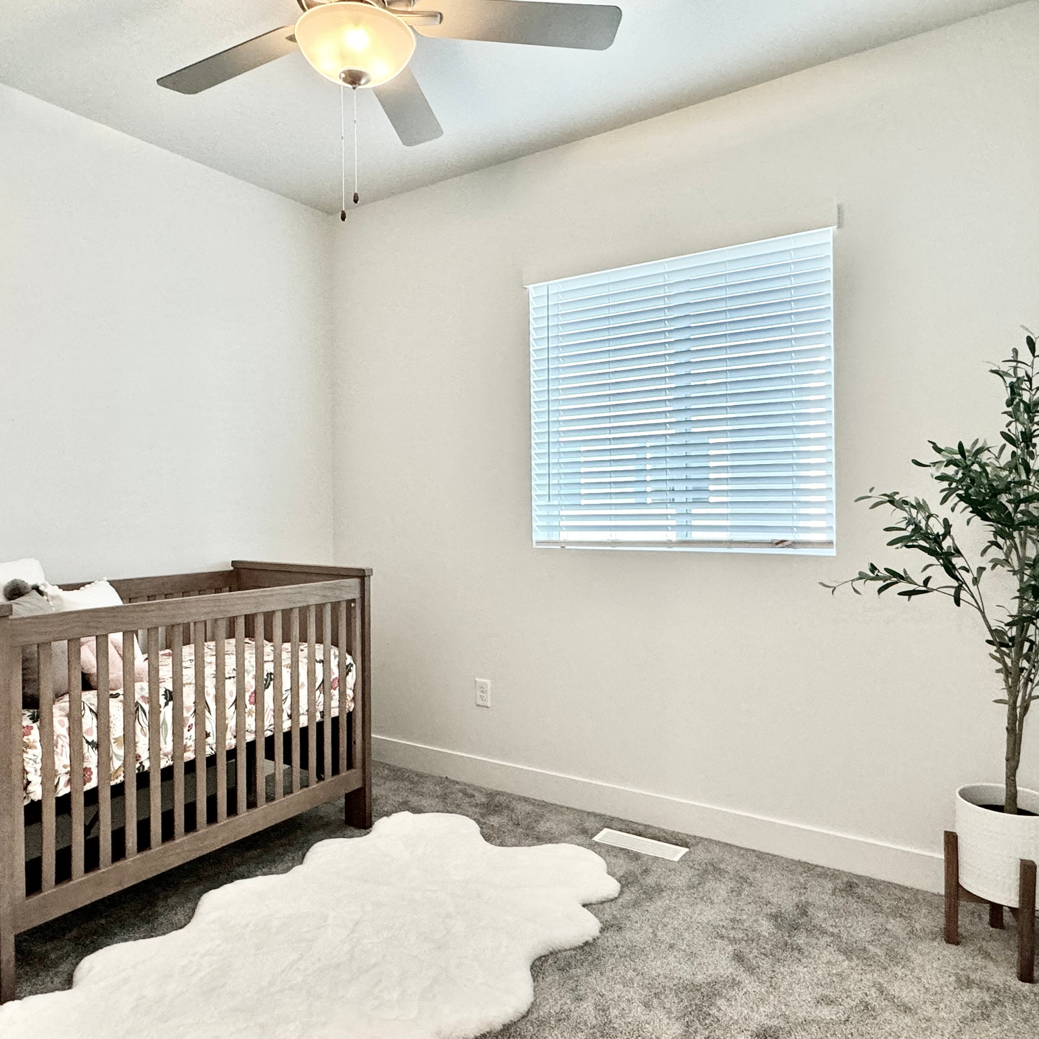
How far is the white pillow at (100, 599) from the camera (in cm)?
237.9
